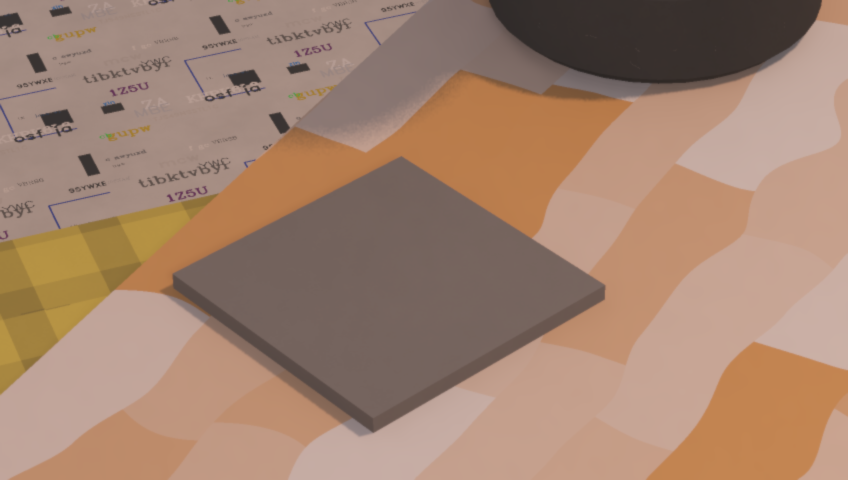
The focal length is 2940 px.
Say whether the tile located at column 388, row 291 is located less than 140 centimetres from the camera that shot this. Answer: Yep.
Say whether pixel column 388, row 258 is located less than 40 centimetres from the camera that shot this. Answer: Nope.
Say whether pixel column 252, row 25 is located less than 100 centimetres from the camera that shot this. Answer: Nope.
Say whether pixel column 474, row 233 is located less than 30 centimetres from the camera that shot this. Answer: Nope.
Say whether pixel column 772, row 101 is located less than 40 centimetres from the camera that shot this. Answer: Nope.
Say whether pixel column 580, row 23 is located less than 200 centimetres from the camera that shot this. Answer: Yep.
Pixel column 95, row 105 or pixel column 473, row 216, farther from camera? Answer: Pixel column 95, row 105.
